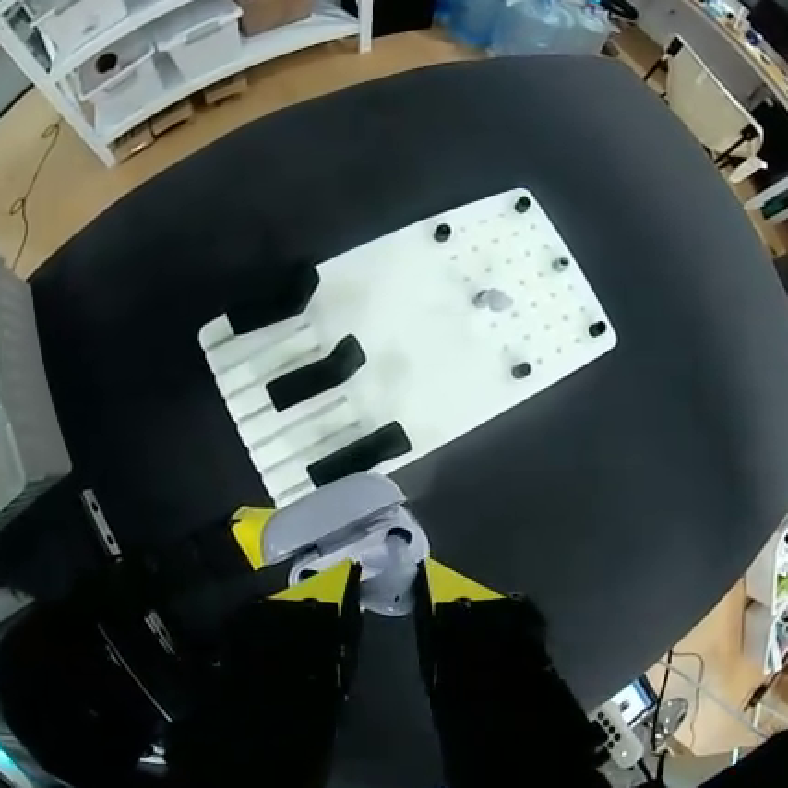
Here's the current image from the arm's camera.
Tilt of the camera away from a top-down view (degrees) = 7°
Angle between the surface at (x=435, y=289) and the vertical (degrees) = 90°
